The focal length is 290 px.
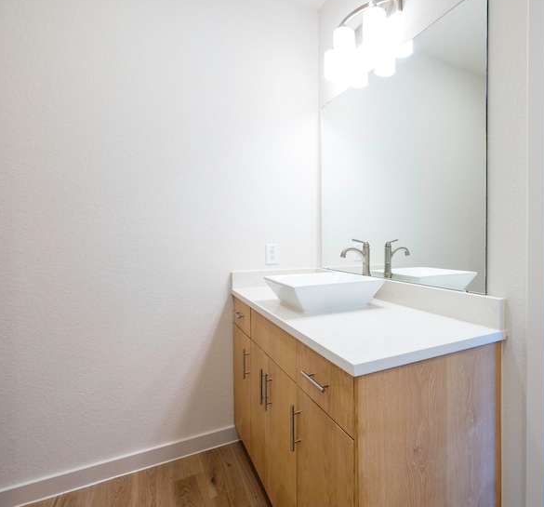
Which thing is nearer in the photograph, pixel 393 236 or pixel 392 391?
pixel 392 391

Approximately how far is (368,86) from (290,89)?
1.67ft

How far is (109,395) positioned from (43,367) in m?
0.32

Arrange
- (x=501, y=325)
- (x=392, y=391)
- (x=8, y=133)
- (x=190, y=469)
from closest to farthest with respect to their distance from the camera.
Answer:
1. (x=392, y=391)
2. (x=501, y=325)
3. (x=8, y=133)
4. (x=190, y=469)

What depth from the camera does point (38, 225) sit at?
4.16 ft

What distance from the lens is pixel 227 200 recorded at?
1.62 metres

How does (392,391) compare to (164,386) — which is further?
(164,386)

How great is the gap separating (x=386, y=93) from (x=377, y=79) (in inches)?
4.1

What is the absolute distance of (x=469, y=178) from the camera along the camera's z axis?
40.4 inches

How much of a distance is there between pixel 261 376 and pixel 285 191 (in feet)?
3.45

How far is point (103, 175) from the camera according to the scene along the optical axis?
1.37 metres

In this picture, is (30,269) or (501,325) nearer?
(501,325)

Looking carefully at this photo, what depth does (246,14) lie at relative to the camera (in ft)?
5.36

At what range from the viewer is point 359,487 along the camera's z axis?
27.3 inches

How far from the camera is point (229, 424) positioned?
5.52ft

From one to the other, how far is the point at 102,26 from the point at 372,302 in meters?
1.81

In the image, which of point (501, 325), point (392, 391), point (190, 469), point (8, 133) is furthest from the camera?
point (190, 469)

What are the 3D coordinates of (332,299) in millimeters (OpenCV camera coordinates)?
(233, 175, 1142)

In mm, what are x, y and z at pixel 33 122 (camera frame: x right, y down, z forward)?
(-1044, -576, 1245)

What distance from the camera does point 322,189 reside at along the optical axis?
1855mm

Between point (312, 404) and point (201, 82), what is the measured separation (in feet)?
5.27

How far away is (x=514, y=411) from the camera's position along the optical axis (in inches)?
34.7

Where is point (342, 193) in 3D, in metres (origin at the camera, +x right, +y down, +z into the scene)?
(0.41, -0.35, 1.69)
